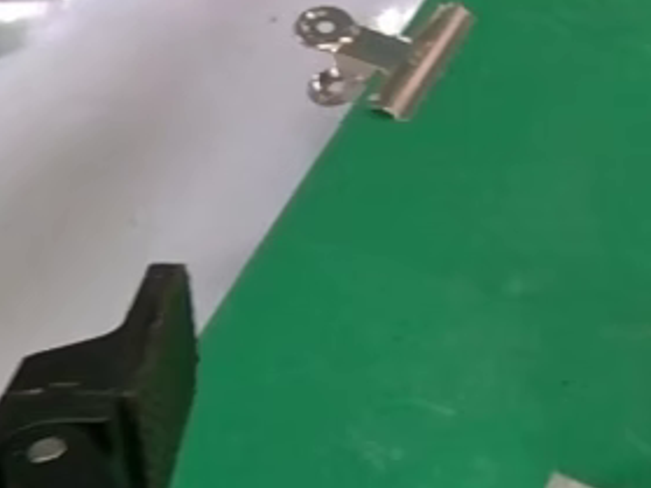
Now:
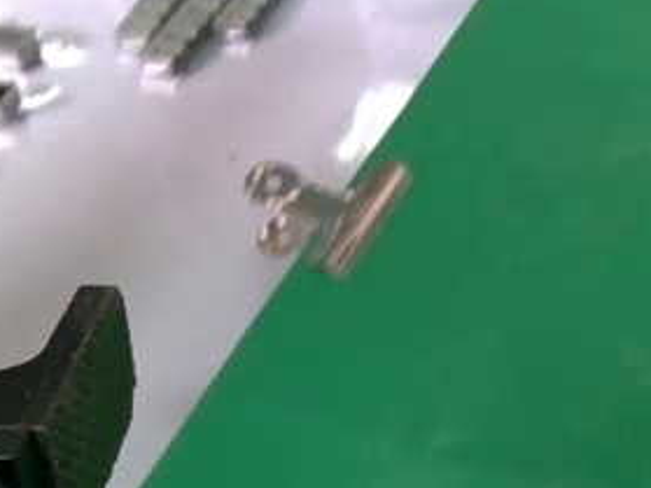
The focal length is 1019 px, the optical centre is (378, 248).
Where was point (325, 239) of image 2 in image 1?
[382, 84]
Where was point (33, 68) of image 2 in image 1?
out of view
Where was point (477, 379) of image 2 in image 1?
[551, 223]
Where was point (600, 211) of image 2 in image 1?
out of view
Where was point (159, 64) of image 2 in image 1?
out of view
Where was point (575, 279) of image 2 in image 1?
out of view
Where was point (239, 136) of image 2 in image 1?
out of view
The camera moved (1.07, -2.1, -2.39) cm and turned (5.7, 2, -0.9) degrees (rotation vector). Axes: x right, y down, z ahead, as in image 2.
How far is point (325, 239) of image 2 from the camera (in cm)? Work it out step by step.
Match in image 1: (382, 84)
Lens distortion: small
Without the rotation = (382, 84) rotated by (-5.7, -2, 0.9) degrees = (348, 186)
Disparity in y = 186 - 239 = -53 px
Pixels from centre = 186 - 248 = -62 px
Depth = (focal length * move down - pixels from centre * move ahead) / disparity = (1019 * (-2.1) - (-62) * (-2.39)) / (-53) = (-2139.9 - 148.18) / (-53) = -2288.08 / (-53) = 43.2 cm
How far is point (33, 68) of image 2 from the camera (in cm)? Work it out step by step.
Match in image 1: out of view, so can't triangulate
Depth by eye: about 74.8 cm
